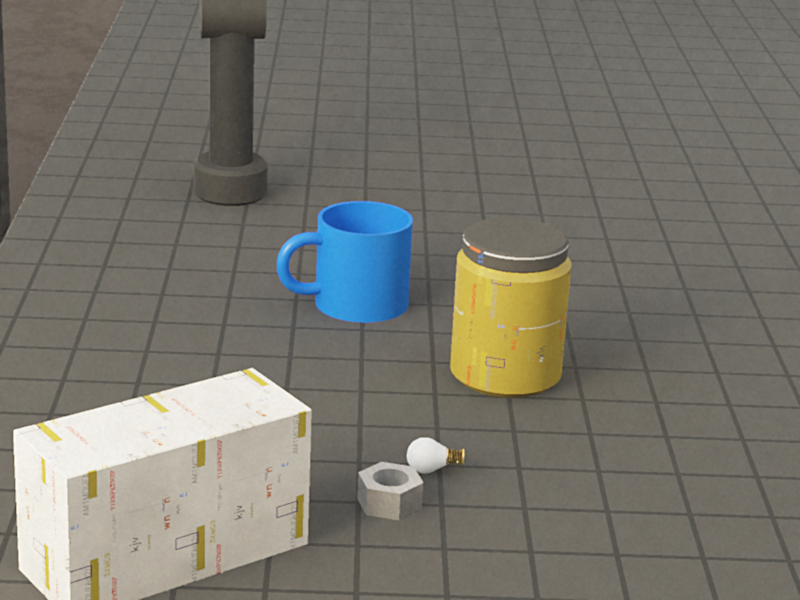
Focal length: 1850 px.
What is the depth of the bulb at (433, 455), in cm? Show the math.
Actual size ≈ 3.9 cm
Edge pixels: (407, 455), (463, 455)
Size in pixels = 463 - 407 = 56 px
Depth = focal length · actual size / size in pixels = 1850 · 3.9 / 56 = 128.8 cm
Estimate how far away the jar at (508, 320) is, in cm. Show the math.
Actual size ≈ 13.6 cm
Edge pixels: (503, 396), (517, 218)
Size in pixels = √((517 - 503)² + (396 - 218)²) = 179 px
Depth = focal length · actual size / size in pixels = 1850 · 13.6 / 179 = 140.6 cm
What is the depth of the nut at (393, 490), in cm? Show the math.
Actual size ≈ 4.2 cm
Edge pixels: (358, 489), (422, 492)
Size in pixels = √((422 - 358)² + (492 - 489)²) = 64 px
Depth = focal length · actual size / size in pixels = 1850 · 4.2 / 64 = 121.4 cm
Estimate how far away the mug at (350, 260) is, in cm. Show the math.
Actual size ≈ 10.7 cm
Edge pixels: (278, 257), (409, 264)
Size in pixels = √((409 - 278)² + (264 - 257)²) = 131 px
Depth = focal length · actual size / size in pixels = 1850 · 10.7 / 131 = 151.1 cm
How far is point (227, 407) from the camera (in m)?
1.144
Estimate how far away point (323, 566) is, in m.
1.164
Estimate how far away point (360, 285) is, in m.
1.497
